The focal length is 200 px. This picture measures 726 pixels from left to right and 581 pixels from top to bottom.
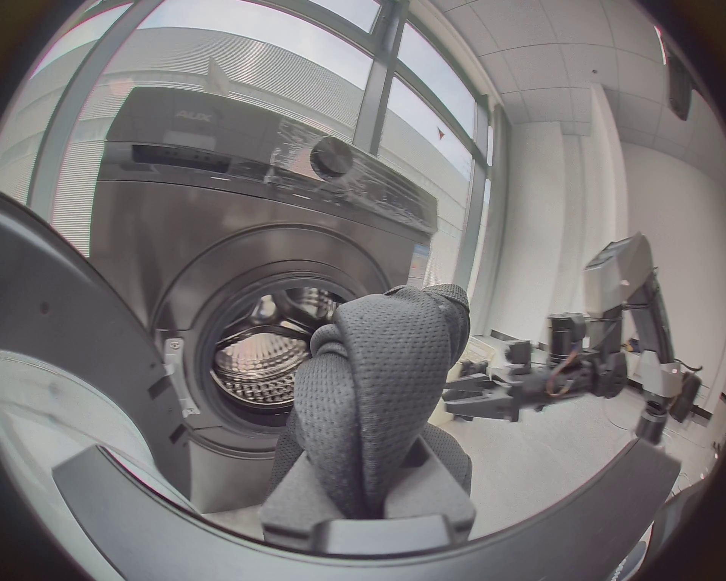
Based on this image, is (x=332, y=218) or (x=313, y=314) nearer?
(x=332, y=218)

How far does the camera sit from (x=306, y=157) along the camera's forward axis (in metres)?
0.222

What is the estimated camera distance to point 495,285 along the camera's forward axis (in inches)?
80.72

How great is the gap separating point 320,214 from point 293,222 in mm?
41

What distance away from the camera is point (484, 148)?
1738 mm

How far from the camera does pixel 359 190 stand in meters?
0.281

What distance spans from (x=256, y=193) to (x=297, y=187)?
5.3 cm

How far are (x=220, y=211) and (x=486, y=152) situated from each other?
273.1 cm

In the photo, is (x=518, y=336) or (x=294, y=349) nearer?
(x=294, y=349)

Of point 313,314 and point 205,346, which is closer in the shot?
point 205,346

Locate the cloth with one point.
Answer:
(378, 393)

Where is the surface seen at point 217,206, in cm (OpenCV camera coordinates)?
(-16.4, -9.5, 18.1)

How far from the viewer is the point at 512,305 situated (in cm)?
192.7

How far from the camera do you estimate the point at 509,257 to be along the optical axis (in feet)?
6.320

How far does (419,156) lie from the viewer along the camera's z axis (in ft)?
4.061

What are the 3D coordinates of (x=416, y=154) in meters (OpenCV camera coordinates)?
(0.384, -0.972, 1.210)

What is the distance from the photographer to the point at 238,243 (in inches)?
8.30

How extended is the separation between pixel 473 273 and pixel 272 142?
7.384 ft
